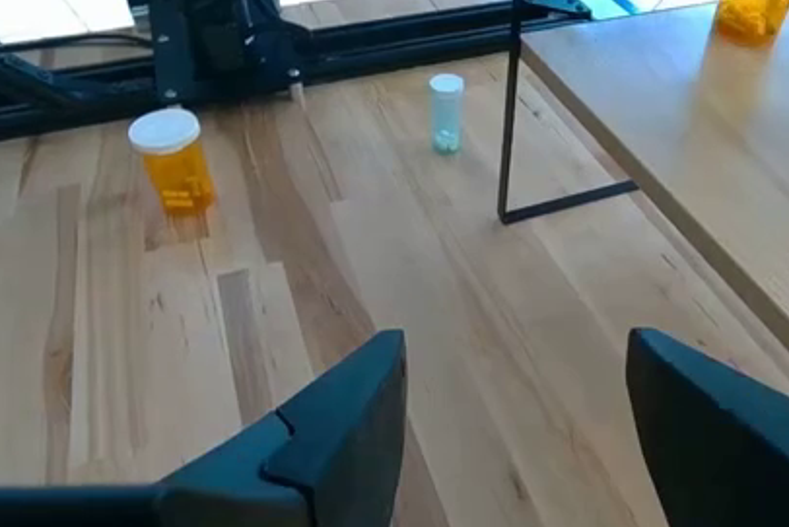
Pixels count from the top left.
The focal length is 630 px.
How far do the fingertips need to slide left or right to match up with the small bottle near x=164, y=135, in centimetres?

left by 21.9 centimetres

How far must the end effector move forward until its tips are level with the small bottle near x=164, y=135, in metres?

0.329 metres

